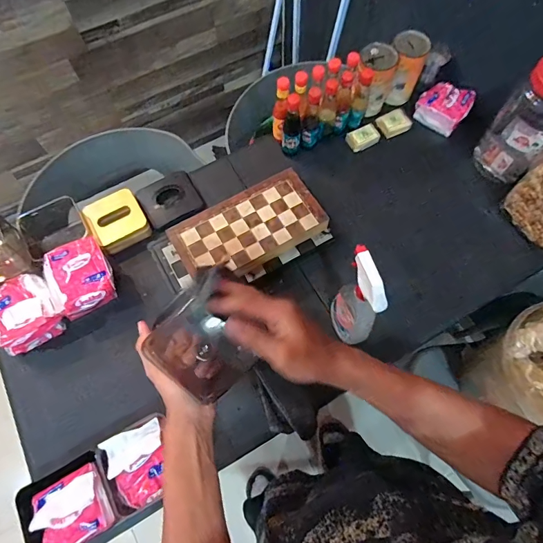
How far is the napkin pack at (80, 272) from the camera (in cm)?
73.2
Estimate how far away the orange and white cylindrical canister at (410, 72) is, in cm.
89.7
